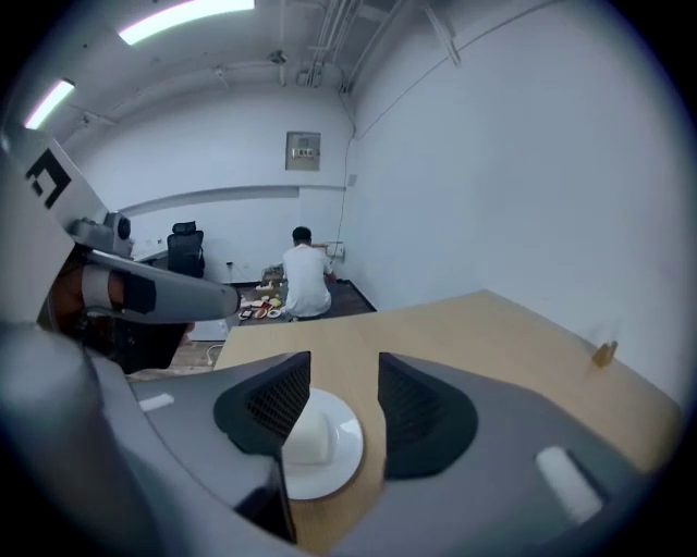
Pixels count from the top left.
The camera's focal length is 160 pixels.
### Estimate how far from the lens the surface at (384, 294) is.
The surface at (384, 294) sits about 150 centimeters away.

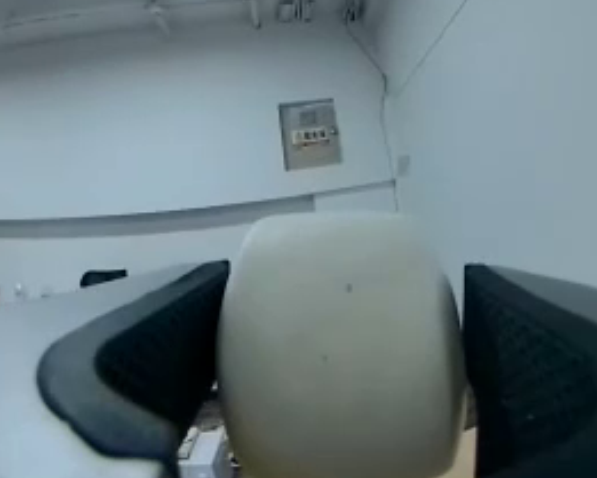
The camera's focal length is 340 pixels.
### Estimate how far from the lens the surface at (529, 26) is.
The surface at (529, 26) sits about 88 centimeters away.

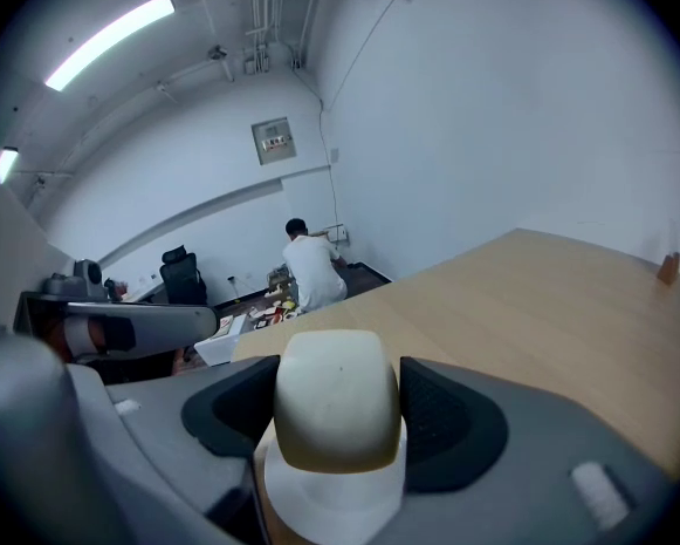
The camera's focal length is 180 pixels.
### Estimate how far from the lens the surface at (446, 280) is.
The surface at (446, 280) sits about 34 centimeters away.

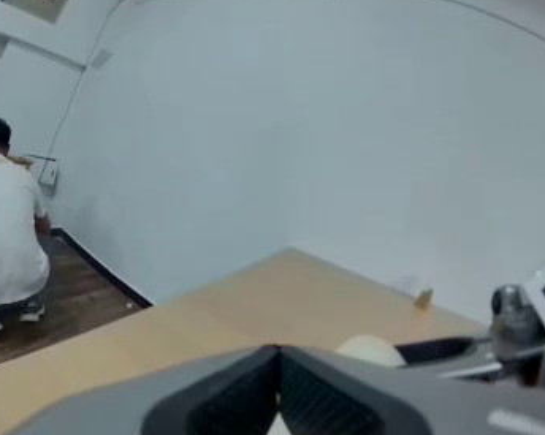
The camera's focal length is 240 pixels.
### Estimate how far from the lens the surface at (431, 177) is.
The surface at (431, 177) sits about 81 centimeters away.

